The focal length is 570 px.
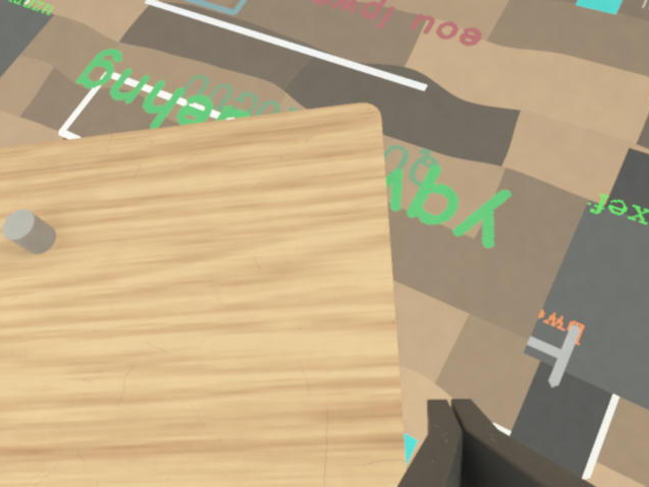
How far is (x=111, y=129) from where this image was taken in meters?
0.275

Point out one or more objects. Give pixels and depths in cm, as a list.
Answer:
- cap (28, 231): 23.9 cm

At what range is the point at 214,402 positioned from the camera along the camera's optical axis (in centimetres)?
21.1

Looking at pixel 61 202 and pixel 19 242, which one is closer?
pixel 19 242

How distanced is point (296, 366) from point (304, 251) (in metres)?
0.047

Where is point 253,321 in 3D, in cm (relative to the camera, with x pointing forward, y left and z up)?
(22.1, 2.8, -3.0)

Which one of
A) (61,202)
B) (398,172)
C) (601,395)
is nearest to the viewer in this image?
(601,395)

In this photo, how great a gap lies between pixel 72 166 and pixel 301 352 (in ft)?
0.479

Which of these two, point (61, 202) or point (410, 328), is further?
point (61, 202)

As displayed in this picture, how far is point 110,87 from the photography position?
287mm

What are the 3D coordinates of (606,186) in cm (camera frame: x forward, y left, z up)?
(21.9, -10.9, 2.2)

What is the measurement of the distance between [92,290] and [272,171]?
9.1 centimetres

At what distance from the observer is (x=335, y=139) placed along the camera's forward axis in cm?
25.0

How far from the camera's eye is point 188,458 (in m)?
0.204

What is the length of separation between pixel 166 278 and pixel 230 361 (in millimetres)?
47

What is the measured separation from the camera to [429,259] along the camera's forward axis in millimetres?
219

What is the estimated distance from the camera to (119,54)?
0.969 feet

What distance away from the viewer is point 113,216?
253mm
